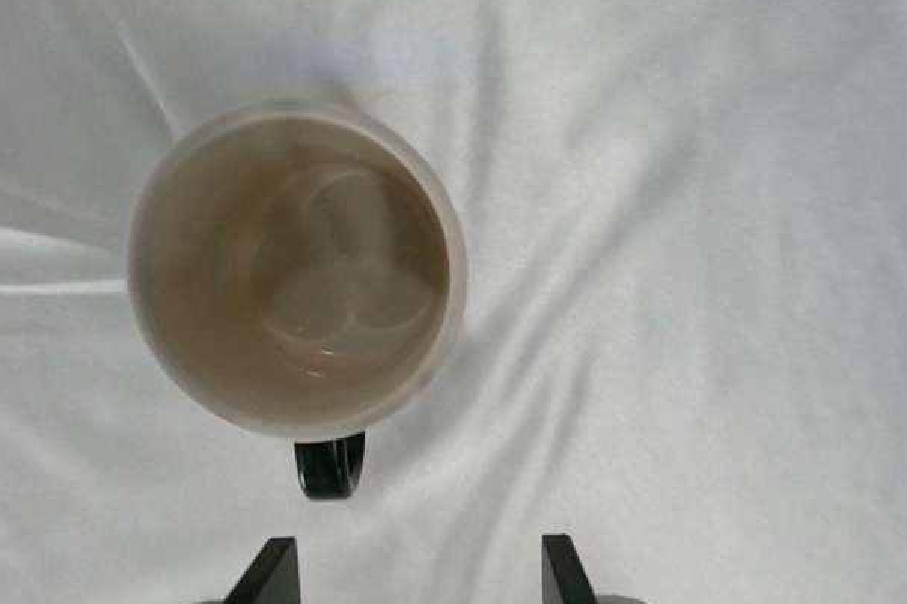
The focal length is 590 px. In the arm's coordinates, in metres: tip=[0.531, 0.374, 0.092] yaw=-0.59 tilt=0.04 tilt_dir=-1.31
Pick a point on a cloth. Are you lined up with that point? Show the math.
Cloth: pixel (687, 169)
Spot straight below the gripper: (424, 452)
Gap right in the picture ≈ 0.111 m
Gap up in the picture ≈ 0.118 m
Picture right, in the arm's axes = (cos(yaw), sin(yaw)) = (cos(-0.59), sin(-0.59)) = (0.831, -0.556)
Picture up, in the arm's axes = (-sin(yaw), cos(yaw)) = (0.556, 0.831)
Move = gap right × picture right + gap up × picture up = 0.111 × (0.831, -0.556) + 0.118 × (0.556, 0.831) = (0.158, 0.036) m
Goal = tip + move = (0.531, 0.374) + (0.158, 0.036) = (0.689, 0.410) m
Length of the move = √(0.158² + 0.036²) = 0.162 m
Lined up (within 0.02 m)? 0.162 ≥ 0.02, so no
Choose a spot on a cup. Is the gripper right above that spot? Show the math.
Cup: pixel (296, 247)
Spot straight below the gripper: (424, 452)
Gap right in the picture ≈ -0.048 m
Gap up in the picture ≈ 0.088 m
Picture right, in the arm's axes = (cos(yaw), sin(yaw)) = (cos(-0.59), sin(-0.59)) = (0.831, -0.556)
Picture up, in the arm's axes = (-sin(yaw), cos(yaw)) = (0.556, 0.831)
Move = gap right × picture right + gap up × picture up = -0.048 × (0.831, -0.556) + 0.088 × (0.556, 0.831) = (0.009, 0.100) m
Goal = tip + move = (0.531, 0.374) + (0.009, 0.100) = (0.540, 0.474) m
Length of the move = √(0.009² + 0.100²) = 0.100 m
Lined up (within 0.02 m)? 0.100 ≥ 0.02, so no
